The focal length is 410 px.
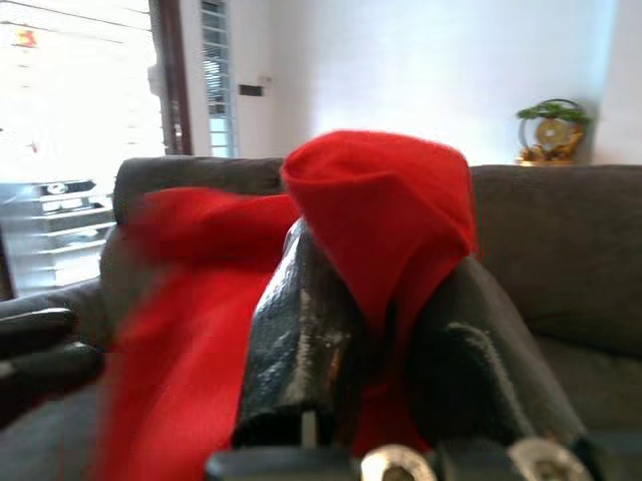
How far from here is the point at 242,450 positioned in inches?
2.48

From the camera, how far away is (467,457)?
0.206ft

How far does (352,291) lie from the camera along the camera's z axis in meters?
0.061

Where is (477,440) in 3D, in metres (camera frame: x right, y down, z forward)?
(0.027, 0.035, 0.070)

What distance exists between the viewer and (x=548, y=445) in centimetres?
6.5

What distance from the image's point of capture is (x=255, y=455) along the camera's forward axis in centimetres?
6.1

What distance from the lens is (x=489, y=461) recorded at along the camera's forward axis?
6.2 cm

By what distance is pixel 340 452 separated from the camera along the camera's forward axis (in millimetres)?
63

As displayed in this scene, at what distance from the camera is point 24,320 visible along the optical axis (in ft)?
0.599

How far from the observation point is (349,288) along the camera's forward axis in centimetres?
6.1

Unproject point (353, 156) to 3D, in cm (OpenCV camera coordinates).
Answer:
(0.5, -1.3, 6.6)
